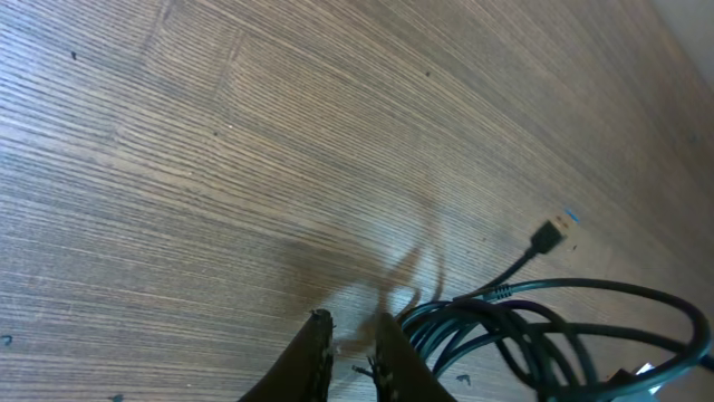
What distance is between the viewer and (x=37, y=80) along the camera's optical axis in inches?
6.14

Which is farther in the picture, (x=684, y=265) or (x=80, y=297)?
(x=684, y=265)

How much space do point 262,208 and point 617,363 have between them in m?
0.47

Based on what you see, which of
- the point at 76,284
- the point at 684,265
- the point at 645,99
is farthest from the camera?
the point at 684,265

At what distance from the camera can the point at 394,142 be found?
25.2 cm

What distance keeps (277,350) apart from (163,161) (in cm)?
12.6

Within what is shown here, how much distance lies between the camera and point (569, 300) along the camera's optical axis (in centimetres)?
37.3

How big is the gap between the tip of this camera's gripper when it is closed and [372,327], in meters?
0.17

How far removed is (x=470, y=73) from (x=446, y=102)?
35 millimetres

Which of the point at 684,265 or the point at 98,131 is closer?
the point at 98,131

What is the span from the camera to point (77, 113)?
163mm

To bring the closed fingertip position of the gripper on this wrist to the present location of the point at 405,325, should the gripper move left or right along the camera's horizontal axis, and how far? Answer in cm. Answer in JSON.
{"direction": "right", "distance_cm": 3.5}

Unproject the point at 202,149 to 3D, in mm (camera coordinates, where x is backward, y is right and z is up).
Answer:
(-191, -82, 28)

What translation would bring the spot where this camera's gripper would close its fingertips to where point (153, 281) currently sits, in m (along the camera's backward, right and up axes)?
(-0.087, -0.103, -0.007)

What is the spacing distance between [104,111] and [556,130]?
0.36m

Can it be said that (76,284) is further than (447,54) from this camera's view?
No

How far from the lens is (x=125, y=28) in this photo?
171mm

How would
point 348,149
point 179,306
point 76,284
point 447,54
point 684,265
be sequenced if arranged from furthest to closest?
1. point 684,265
2. point 447,54
3. point 348,149
4. point 179,306
5. point 76,284

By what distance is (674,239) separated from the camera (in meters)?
0.50

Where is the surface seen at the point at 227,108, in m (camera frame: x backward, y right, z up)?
(-0.196, -0.071, 0.051)

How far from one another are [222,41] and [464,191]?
0.20 meters

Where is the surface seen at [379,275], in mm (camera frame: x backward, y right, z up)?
(-252, 15, -51)

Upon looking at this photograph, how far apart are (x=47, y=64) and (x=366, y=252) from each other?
7.57 inches

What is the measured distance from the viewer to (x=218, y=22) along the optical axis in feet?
0.63

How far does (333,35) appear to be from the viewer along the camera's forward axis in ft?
0.74

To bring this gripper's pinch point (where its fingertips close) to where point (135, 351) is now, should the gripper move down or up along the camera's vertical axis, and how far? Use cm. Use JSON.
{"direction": "down", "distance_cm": 4.1}

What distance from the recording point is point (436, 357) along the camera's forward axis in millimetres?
279
